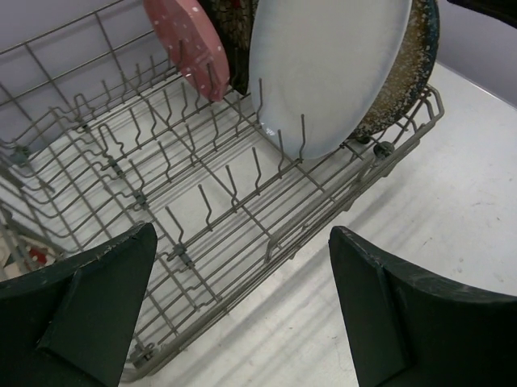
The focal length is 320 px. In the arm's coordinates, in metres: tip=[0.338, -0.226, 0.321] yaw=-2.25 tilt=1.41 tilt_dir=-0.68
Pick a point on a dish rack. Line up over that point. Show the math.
Dish rack: pixel (155, 153)
Going straight down, the gripper lands at: (247, 325)
Error right in the image ~ -0.156 m
Error up in the image ~ 0.263 m
Image right, in the arm's axes = (cos(yaw), sin(yaw)) = (cos(-2.25), sin(-2.25)) = (-0.628, -0.778)
Image up, in the arm's axes = (-sin(yaw), cos(yaw)) = (0.778, -0.628)
Move = error right * image right + error up * image up = -0.156 * (-0.628, -0.778) + 0.263 * (0.778, -0.628) = (0.303, -0.044) m
Target = tip + move = (0.338, -0.226) + (0.303, -0.044) = (0.641, -0.270) m
Length of the move = sqrt(0.303**2 + (-0.044)**2) = 0.306 m
Lined up before the move (within 0.02 m)? 0.306 >= 0.02, so no
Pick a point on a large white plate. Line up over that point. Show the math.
Large white plate: pixel (321, 56)
Going straight down, the gripper lands at: (247, 325)
Error right in the image ~ 0.087 m
Error up in the image ~ 0.273 m
Image right, in the arm's axes = (cos(yaw), sin(yaw)) = (cos(-2.25), sin(-2.25)) = (-0.628, -0.778)
Image up, in the arm's axes = (-sin(yaw), cos(yaw)) = (0.778, -0.628)
Move = error right * image right + error up * image up = 0.087 * (-0.628, -0.778) + 0.273 * (0.778, -0.628) = (0.158, -0.239) m
Target = tip + move = (0.338, -0.226) + (0.158, -0.239) = (0.496, -0.465) m
Length of the move = sqrt(0.158**2 + (-0.239)**2) = 0.287 m
Lined up before the move (within 0.02 m)? 0.287 >= 0.02, so no
